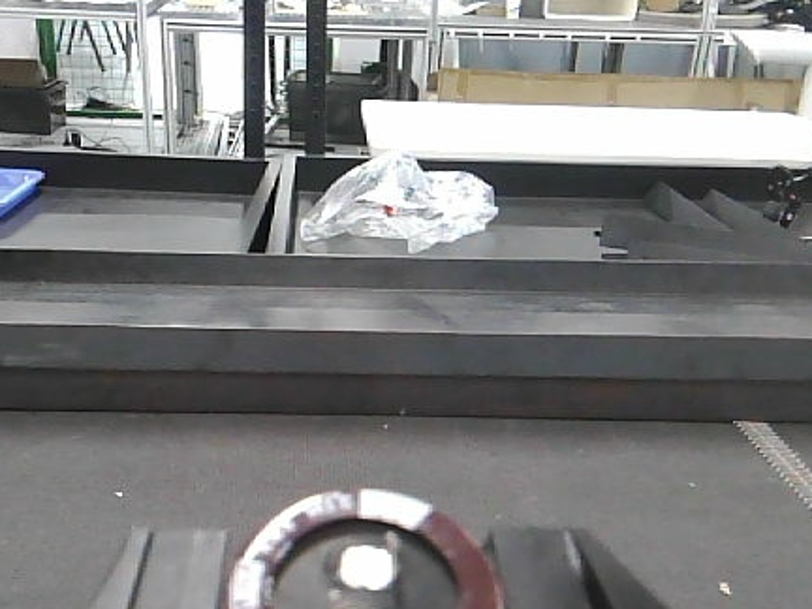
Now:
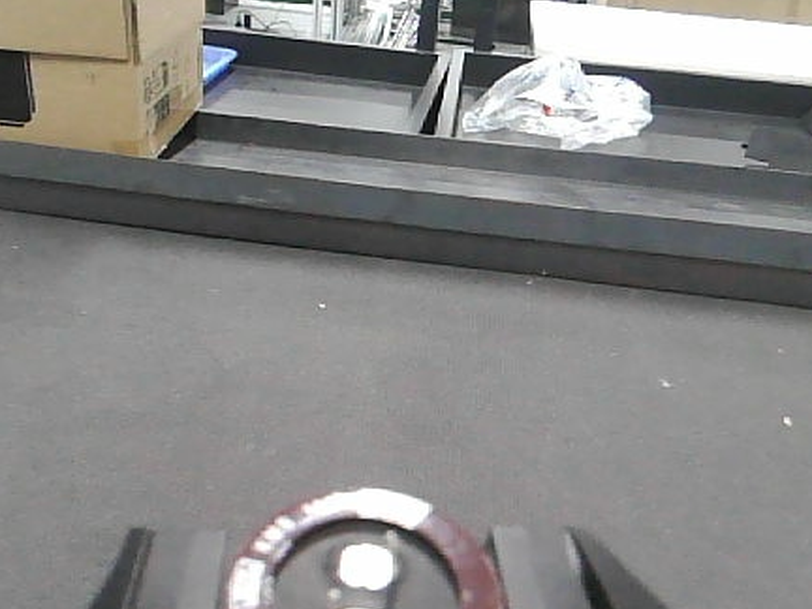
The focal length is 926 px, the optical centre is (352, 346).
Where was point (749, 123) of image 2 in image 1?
[595, 208]
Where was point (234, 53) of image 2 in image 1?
[40, 174]
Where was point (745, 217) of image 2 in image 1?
[617, 316]
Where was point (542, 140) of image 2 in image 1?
[387, 242]
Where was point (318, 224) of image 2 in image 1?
[115, 381]
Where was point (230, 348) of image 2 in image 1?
out of view
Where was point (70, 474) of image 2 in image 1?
out of view
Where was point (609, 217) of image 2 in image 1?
[471, 339]
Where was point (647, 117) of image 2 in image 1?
[493, 210]
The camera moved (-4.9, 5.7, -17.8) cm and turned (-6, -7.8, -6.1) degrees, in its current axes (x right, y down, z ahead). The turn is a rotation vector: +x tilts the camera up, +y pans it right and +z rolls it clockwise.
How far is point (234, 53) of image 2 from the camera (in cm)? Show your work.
Match in image 1: (40, 174)
Lens distortion: small
Without the rotation = (40, 174) rotated by (6, 7.8, 6.1) degrees = (193, 54)
Disparity in x = 193 - 234 = -41 px
Pixels from centre = 193 - 352 = -159 px
Depth = (focal length * move right - pixels from centre * move ahead) / disparity = (926 * (-4.9) - (-159) * (-17.8)) / (-41) = (-4537.4 - 2830.2) / (-41) = -7367.6 / (-41) = 179.7 cm
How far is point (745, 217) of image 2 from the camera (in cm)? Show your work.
Match in image 1: (617, 316)
Lens distortion: small
Without the rotation = (617, 316) rotated by (6, 7.8, 6.1) degrees = (769, 251)
Disparity in y = 251 - 217 = 34 px
Pixels from centre = 251 - 346 = -95 px
Depth = (focal length * move down - pixels from centre * move ahead) / disparity = (926 * 5.7 - (-95) * (-17.8)) / 34 = (5278.2 - 1691) / 34 = 3587.2 / 34 = 105.5 cm
